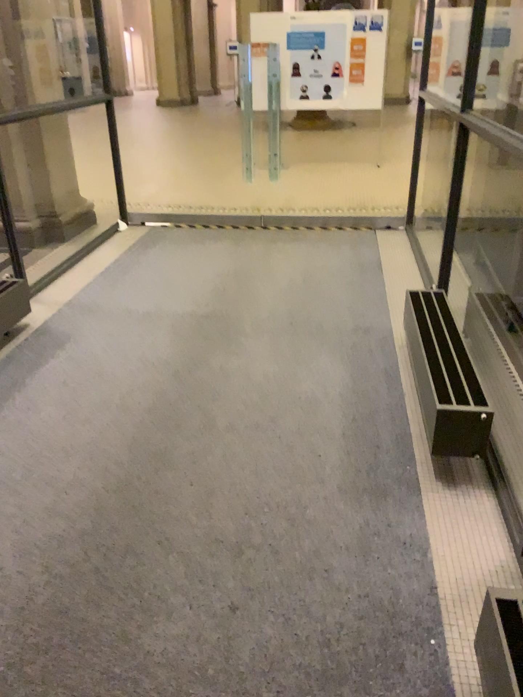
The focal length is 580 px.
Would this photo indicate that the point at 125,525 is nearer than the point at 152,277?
Yes

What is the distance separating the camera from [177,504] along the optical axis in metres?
2.08

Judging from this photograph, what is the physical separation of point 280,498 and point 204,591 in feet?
1.56

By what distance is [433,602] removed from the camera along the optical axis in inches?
66.2

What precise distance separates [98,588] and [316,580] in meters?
0.66

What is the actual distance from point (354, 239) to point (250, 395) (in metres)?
2.54

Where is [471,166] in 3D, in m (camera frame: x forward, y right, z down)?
(4.34, 1.58, -1.31)

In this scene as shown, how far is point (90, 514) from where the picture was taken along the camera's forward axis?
6.68 ft

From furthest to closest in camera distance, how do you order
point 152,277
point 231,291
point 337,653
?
point 152,277 > point 231,291 > point 337,653

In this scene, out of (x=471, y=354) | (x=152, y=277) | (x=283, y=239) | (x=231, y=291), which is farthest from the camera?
(x=283, y=239)

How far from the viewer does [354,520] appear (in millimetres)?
1990

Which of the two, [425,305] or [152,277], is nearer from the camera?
[425,305]

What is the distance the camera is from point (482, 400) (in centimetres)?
214

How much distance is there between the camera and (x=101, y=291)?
4.00 metres

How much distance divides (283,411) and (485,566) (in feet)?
3.57

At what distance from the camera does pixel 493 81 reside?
4.25m

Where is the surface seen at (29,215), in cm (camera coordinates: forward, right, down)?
(489, -195, -107)

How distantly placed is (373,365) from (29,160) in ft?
12.0

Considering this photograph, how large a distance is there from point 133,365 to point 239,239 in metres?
2.22

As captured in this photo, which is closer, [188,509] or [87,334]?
[188,509]

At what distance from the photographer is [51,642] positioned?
1.60 meters

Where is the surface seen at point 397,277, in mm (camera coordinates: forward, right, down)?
(4086, 972, -447)

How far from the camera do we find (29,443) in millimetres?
2434
